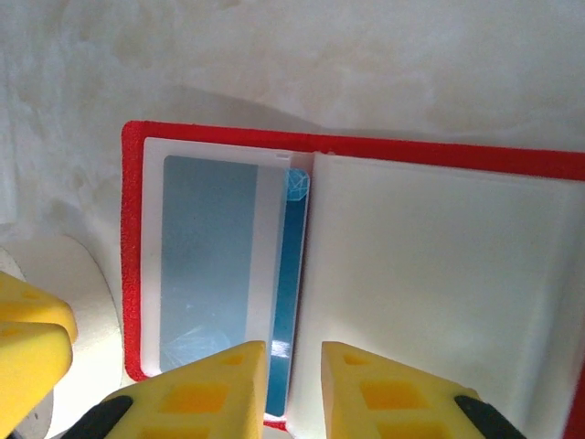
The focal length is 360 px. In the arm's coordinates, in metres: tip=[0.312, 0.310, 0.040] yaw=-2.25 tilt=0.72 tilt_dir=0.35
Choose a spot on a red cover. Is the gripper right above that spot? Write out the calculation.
Red cover: pixel (559, 165)
Going straight down, the gripper lands at: (329, 337)
Offset right in the picture ~ 0.052 m
Offset up in the picture ~ 0.050 m
Picture right, in the arm's axes = (cos(yaw), sin(yaw)) = (cos(-2.25), sin(-2.25)) = (-0.628, -0.778)
Picture up, in the arm's axes = (-sin(yaw), cos(yaw)) = (0.778, -0.628)
Move = offset right * picture right + offset up * picture up = 0.052 * (-0.628, -0.778) + 0.050 * (0.778, -0.628) = (0.006, -0.072) m
New position = tip + move = (0.312, 0.310) + (0.006, -0.072) = (0.318, 0.238) m
Distance to move = sqrt(0.006**2 + (-0.072)**2) = 0.072 m
Lined up (within 0.02 m)? 0.072 >= 0.02, so no
